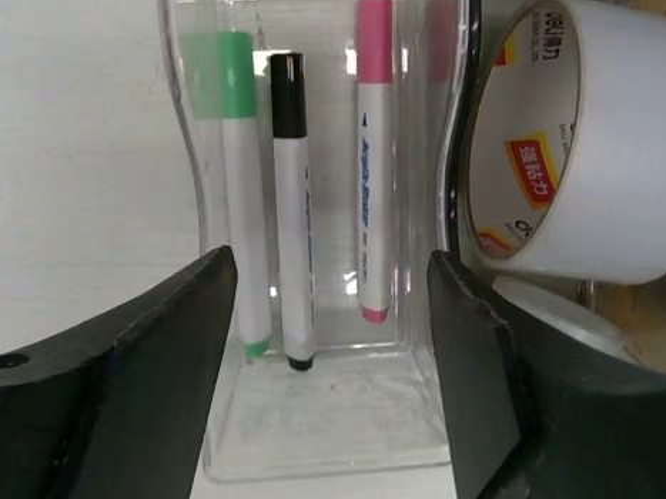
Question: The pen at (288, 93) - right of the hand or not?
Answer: no

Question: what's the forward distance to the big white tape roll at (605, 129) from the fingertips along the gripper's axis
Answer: The big white tape roll at (605, 129) is 0.019 m ahead.

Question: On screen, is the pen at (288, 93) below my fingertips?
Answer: No.

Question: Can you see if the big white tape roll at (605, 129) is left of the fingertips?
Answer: no

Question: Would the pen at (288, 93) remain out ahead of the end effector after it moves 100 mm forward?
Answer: no

